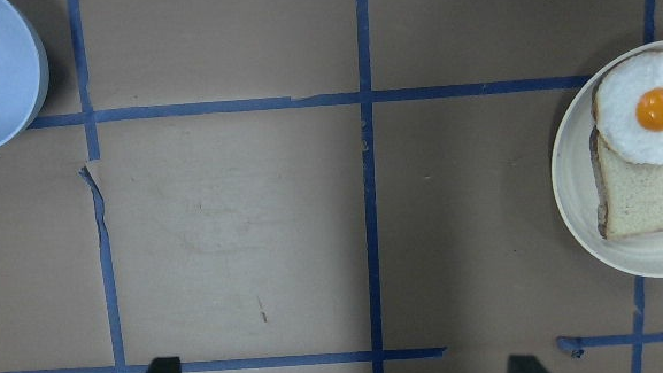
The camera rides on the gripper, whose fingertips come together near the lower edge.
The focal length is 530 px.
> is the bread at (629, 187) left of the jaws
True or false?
false
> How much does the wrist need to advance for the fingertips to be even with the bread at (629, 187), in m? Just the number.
0.294
